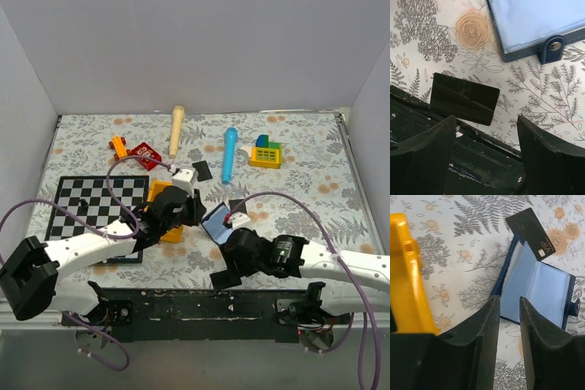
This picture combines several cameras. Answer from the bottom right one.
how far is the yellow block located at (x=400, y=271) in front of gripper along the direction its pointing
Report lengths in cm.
7.8
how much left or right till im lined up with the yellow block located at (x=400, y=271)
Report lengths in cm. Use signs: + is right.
-13.5
